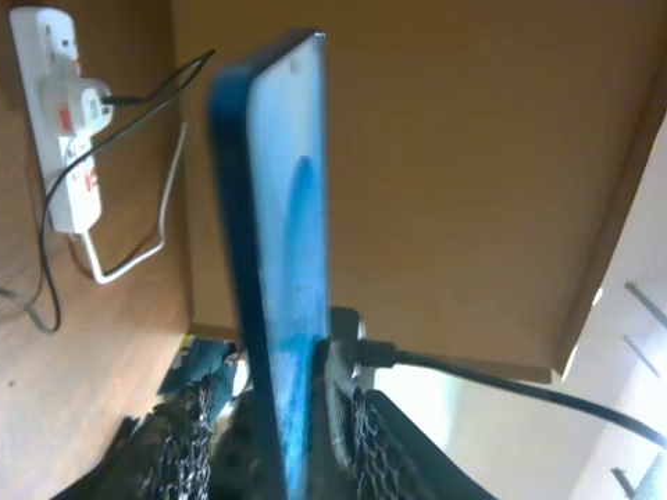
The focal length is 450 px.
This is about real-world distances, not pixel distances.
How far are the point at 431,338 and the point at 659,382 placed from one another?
2.477m

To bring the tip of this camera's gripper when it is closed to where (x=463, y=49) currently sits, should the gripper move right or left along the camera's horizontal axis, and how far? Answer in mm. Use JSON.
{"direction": "right", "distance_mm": 206}

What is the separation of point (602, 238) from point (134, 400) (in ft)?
2.707

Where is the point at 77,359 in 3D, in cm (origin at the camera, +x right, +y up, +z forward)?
(-29.9, -12.7, 49.8)

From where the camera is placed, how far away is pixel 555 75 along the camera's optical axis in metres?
0.717

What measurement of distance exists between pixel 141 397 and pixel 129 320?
15.0cm

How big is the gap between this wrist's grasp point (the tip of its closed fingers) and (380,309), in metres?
0.838

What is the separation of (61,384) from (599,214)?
33.34 inches

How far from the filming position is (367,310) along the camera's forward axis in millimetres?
923

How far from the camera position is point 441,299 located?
0.906 meters

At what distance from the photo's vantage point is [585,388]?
293.3cm

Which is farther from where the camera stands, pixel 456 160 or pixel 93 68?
pixel 456 160

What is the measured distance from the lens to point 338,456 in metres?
0.068

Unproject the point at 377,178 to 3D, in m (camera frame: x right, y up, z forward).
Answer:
(0.074, 0.125, 0.800)

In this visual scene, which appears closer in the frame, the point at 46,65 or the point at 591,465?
the point at 46,65

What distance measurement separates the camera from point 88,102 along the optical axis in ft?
1.244

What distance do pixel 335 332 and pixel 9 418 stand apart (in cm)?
34.2

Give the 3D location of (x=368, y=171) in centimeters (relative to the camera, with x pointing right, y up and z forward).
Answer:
(5.9, 13.6, 79.6)

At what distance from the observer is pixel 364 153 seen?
2.568ft

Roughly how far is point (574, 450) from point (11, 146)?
3565 mm

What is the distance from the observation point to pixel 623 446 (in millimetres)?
2987

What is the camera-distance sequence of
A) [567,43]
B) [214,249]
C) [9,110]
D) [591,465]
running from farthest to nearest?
[591,465] > [214,249] > [567,43] > [9,110]

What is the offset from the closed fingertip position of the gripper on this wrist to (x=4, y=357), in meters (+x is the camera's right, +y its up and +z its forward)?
(-0.283, -0.062, 0.279)

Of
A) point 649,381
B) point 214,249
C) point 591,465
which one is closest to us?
point 214,249

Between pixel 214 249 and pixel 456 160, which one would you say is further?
pixel 214 249

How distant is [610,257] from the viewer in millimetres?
812

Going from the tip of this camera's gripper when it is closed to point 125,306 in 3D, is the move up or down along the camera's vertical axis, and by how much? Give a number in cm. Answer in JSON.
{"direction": "down", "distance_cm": 4.7}
